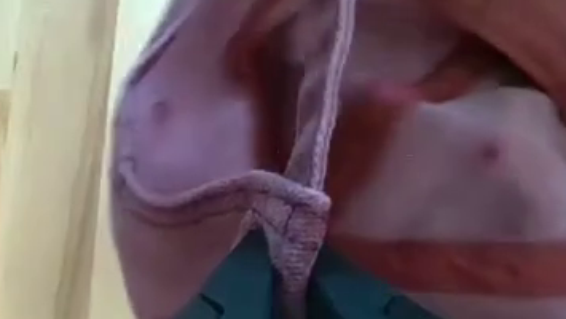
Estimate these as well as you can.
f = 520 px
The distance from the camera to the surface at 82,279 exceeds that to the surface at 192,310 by 11.9 centimeters.
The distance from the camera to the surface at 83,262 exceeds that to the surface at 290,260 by 9.8 centimeters.
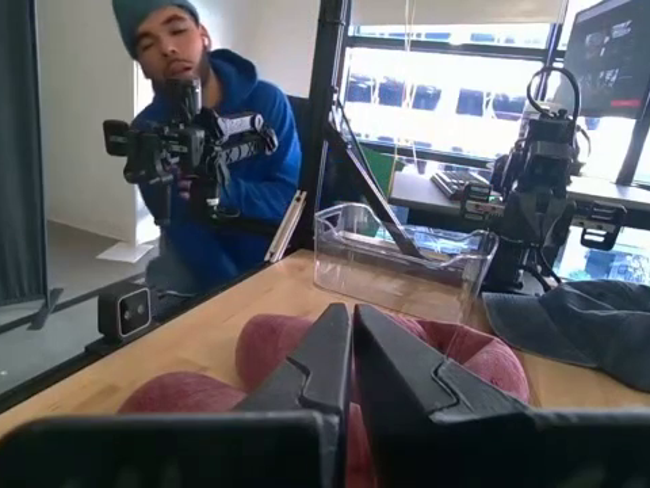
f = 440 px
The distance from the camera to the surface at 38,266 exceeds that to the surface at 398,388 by 198.3 centimeters.
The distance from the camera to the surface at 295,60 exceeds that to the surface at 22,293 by 108.0 centimeters.
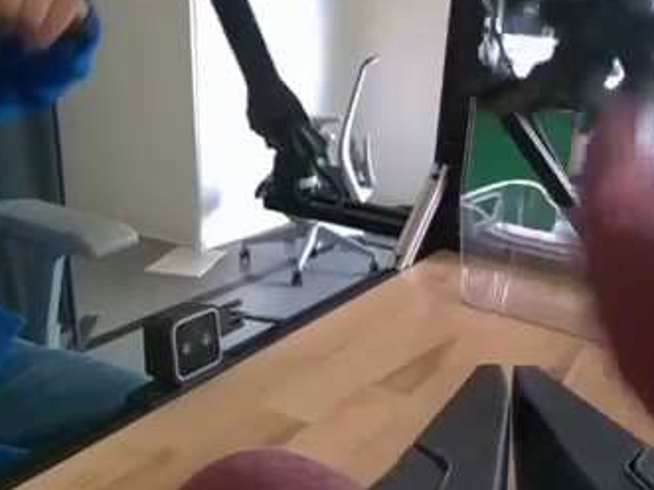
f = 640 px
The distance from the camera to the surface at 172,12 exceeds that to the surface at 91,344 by 46.5 centimeters.
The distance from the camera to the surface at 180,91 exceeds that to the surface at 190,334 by 256.9 centimeters.
